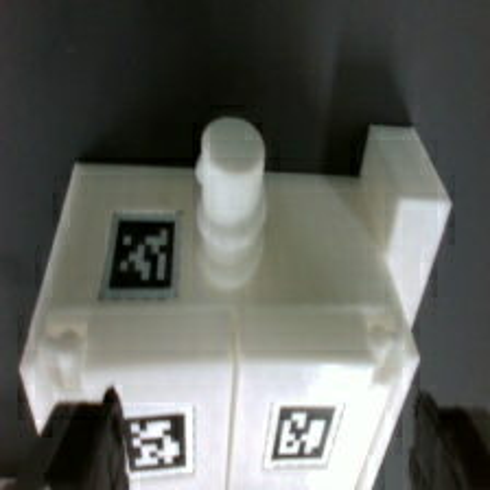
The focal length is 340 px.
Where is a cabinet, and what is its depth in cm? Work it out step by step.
Pixel: (307, 274)
Edge pixels: (39, 296), (415, 316)
Size in the image = sqrt((415 - 39)^2 + (316 - 296)^2) = 377 px
Real size: about 14.2 cm
Depth = focal length * real size / size in the image = 340 * 14.2 / 377 = 12.8 cm
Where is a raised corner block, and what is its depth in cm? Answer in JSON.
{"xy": [401, 165], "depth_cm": 13.5}
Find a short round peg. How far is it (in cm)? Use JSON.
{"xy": [230, 180], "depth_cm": 10.3}
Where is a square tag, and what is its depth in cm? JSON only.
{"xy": [143, 248], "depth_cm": 12.1}
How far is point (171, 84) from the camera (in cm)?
13.1
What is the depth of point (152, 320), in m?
0.108
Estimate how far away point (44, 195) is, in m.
0.144
